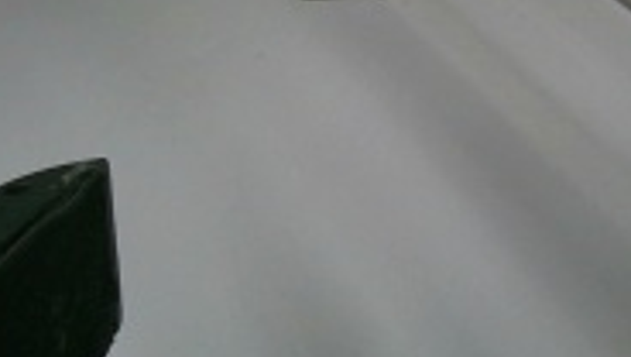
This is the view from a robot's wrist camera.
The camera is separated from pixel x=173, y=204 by 19.1 centimetres.
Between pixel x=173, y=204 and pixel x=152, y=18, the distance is 7.0 centimetres.
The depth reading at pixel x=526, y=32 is 20.5 centimetres.
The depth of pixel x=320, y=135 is 19.6 centimetres.
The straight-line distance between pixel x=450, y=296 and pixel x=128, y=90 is 10.9 centimetres.
